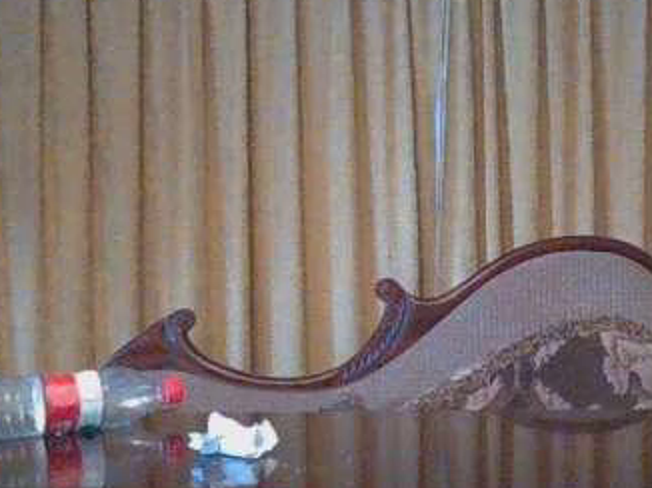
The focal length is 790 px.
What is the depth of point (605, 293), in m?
2.04
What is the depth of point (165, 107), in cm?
258.7
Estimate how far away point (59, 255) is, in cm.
261.2
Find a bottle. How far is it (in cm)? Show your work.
Position in the image: (61, 403)
Endpoints: (74, 375), (79, 429)
Apparent size = sqrt((79 - 74)^2 + (429 - 375)^2) = 54 px
Actual size: about 5.6 cm
Distance = focal length * actual size / apparent size = 790 * 5.6 / 54 = 81.9 cm
